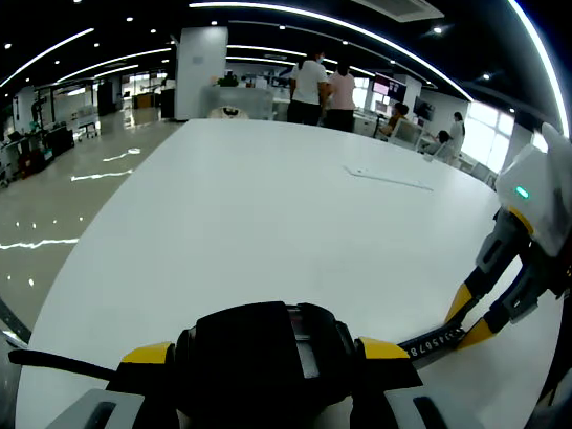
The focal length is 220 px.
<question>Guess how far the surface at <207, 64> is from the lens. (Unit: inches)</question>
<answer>Approximately 171.5 inches.</answer>
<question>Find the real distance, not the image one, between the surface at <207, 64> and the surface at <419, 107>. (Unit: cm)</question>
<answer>Approximately 493.7 centimetres.</answer>
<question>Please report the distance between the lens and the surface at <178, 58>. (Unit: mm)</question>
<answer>Approximately 4015 millimetres.</answer>
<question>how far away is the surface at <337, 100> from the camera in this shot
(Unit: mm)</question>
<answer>Approximately 2701 millimetres.</answer>
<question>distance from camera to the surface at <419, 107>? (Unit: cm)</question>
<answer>Approximately 381.6 centimetres.</answer>
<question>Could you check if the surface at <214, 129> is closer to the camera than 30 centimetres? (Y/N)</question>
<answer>N.</answer>
